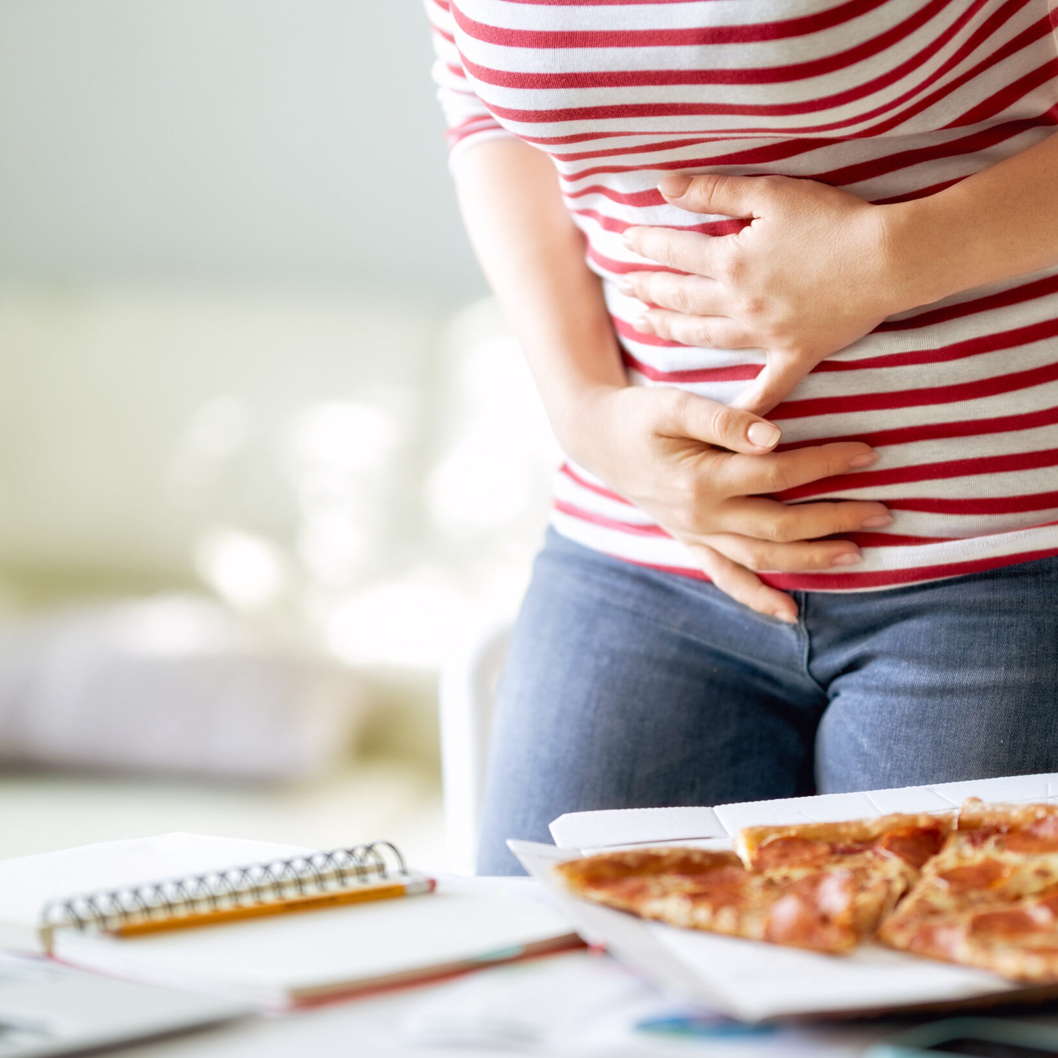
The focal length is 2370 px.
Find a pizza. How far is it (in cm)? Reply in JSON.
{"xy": [933, 887], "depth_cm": 96.8}
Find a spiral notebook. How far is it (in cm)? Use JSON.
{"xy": [212, 907], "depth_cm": 99.0}
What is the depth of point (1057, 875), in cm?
97.2
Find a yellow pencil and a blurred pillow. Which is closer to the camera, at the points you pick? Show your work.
Yellow pencil: at (273, 909), depth ≈ 99.3 cm
Blurred pillow: at (124, 697), depth ≈ 262.5 cm
Comparison: 99.3 < 262.5
Answer: yellow pencil
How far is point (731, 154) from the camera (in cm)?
127.9
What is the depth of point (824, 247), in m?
1.23
